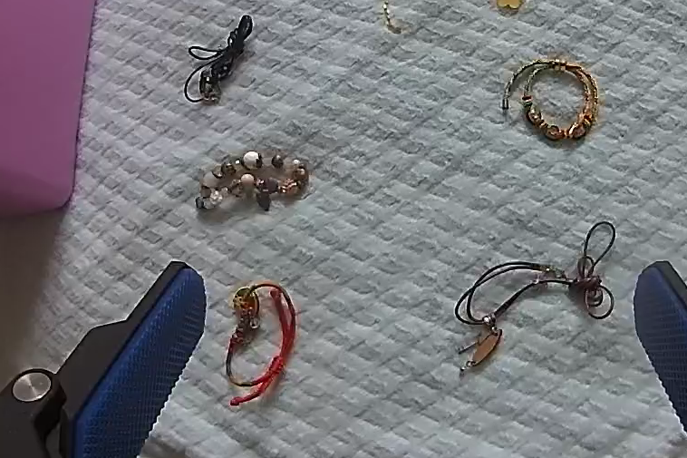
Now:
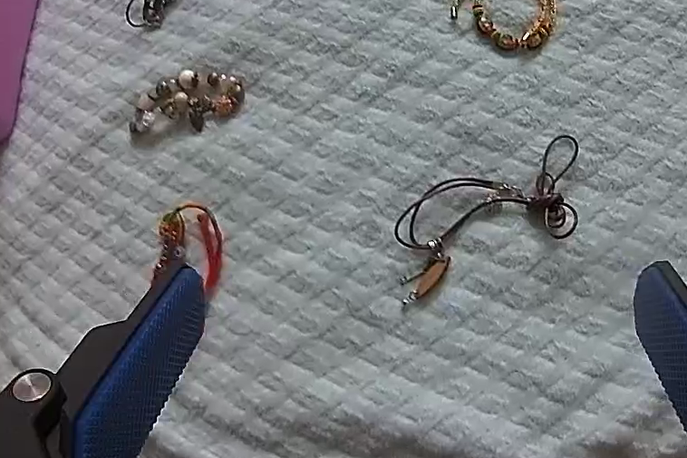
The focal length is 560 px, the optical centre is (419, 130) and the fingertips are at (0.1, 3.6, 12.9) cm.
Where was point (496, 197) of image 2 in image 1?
[543, 278]
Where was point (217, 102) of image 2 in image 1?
[283, 184]
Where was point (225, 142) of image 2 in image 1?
[293, 223]
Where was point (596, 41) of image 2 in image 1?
[634, 130]
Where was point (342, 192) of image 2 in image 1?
[405, 272]
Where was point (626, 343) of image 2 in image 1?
[649, 399]
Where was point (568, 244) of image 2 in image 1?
[605, 320]
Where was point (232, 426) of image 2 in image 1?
out of view
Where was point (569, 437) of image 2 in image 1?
out of view
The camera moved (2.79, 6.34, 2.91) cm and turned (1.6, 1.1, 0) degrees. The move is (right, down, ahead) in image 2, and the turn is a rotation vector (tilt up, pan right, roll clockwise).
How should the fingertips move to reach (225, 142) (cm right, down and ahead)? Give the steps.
Same point in image 1: (293, 223)
Lens distortion: small
With the camera's turn undone = (293, 223) rotated by (-1.6, -1.1, 0) degrees = (281, 240)
Disparity in y = 240 - 142 = 98 px
Pixels from centre = 240 - 130 = 110 px
Depth = (focal length * move down - pixels from centre * move ahead) / disparity = (560 * 6.34 - 110 * 2.91) / 98 = (3550.4 - 320.1) / 98 = 3230.3 / 98 = 33.0 cm
Right of the camera ≈ -11.9 cm
Down from the camera ≈ 0.8 cm
From the fingertips = (right, down, depth) - fingertips = (-11.9, 0.8, 33.0) - (0.1, 3.6, 12.9) = (-12.0, -2.8, 20.1) cm
If I closed now, would that point be between the fingertips? no
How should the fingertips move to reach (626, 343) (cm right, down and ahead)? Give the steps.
Same point in image 1: (649, 399)
Lens distortion: too large to triangulate
Depth ≈ 26.8 cm
Right of the camera ≈ 11.1 cm
Down from the camera ≈ 11.3 cm
From the fingertips = (right, down, depth) - fingertips = (11.1, 11.3, 26.8) - (0.1, 3.6, 12.9) = (11.0, 7.7, 13.9) cm
If I closed now, would that point be between the fingertips? no
